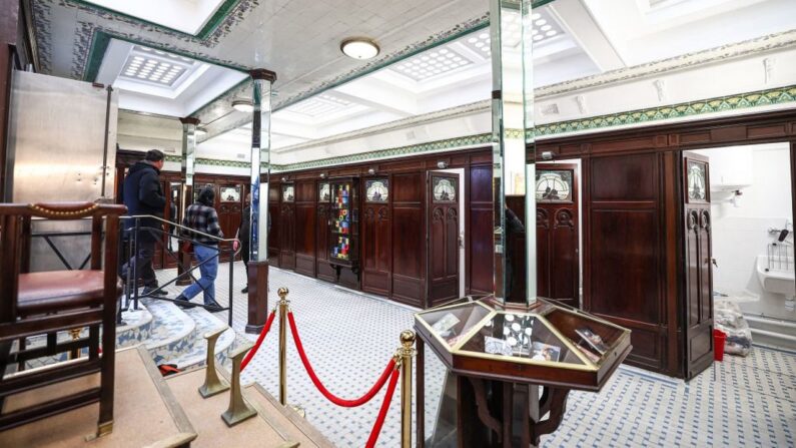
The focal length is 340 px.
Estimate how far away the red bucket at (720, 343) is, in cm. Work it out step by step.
Opposite edges: (719, 329), (719, 361)
True size ~ 36.6 cm
Size in the image = 361 - 329 = 32 px
Depth = focal length * true size / size in the image = 340 * 36.6 / 32 = 388.9 cm
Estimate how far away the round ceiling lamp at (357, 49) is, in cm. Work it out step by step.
Opposite edges: (339, 48), (380, 48)
True size ~ 39.8 cm
Size in the image = 380 - 339 = 41 px
Depth = focal length * true size / size in the image = 340 * 39.8 / 41 = 330.0 cm
